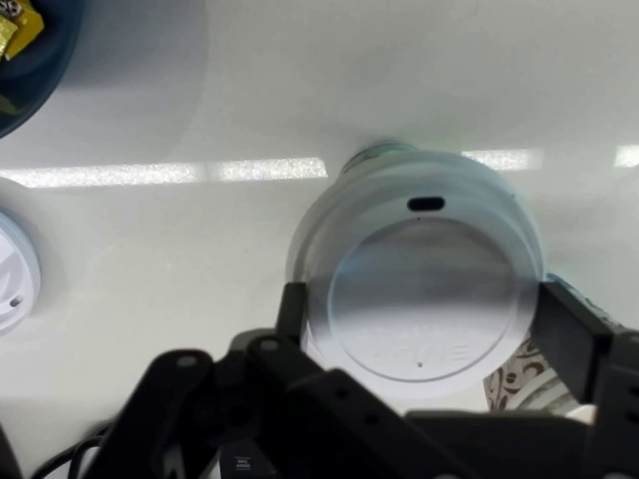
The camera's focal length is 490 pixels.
[request] how far pixel (305,190) from the lid located at (419,359)
[reply] 141 millimeters
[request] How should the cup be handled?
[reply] Keep it upright and grip it gently.
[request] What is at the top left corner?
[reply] It is a dark blue bowl with yellow wrapped items in it.
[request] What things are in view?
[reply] Lidded cup, black gripper, dark blue bowl, yellow wrappers, white lid, patterned item, black cable, white surface.
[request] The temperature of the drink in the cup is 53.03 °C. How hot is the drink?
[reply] 53.03 °C
[request] I need the depth offset of pixel (122,337) relative to pixel (150,92), please.
[reply] 61 millimeters
[request] Please verify whether the lens is less than 90 millimeters from the lid located at (419,359).
[reply] no
